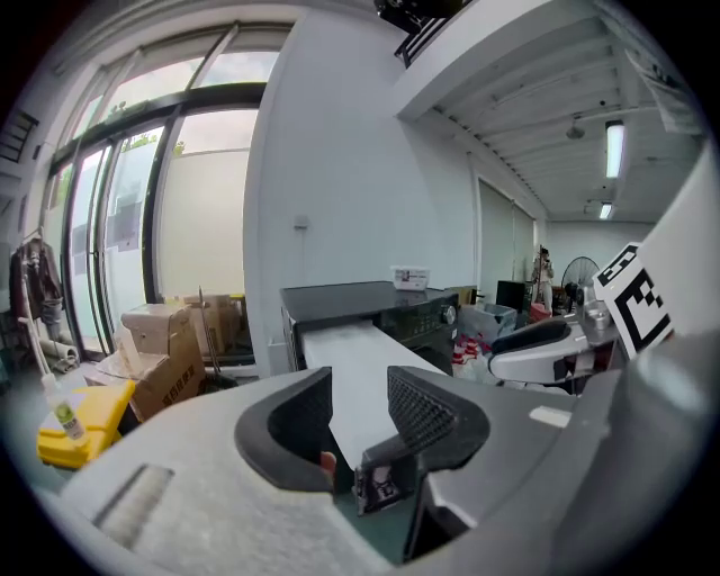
For my depth test, please say which of the machine seen at <422, 314> and the spot at pixel <416, 164> is the farther object.
the spot at pixel <416, 164>
Depth to the spot at pixel <348, 245>, please.
around 118.2 centimeters
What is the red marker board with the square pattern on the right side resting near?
The patterned marker board is black and white, not red.
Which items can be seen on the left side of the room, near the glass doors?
Cardboard boxes, a yellow case, a bottle and hanging clothes.
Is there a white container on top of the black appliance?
Yes, a small white container is on top.
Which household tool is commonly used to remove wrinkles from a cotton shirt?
A clothes iron.
Find the real distance, not the image one, between the machine seen at <422, 314> and the spot at pixel <460, 321>.
around 151.9 centimeters
